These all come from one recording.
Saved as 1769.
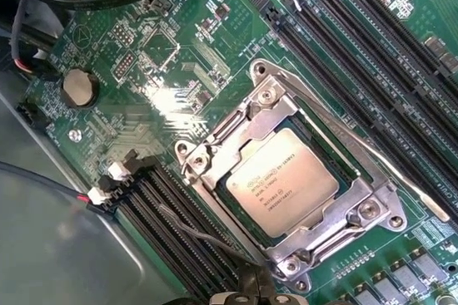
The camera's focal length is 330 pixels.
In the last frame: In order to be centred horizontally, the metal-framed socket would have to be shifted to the left.
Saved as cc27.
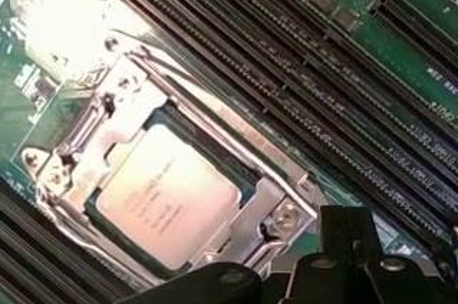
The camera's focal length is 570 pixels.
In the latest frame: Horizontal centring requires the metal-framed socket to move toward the right.
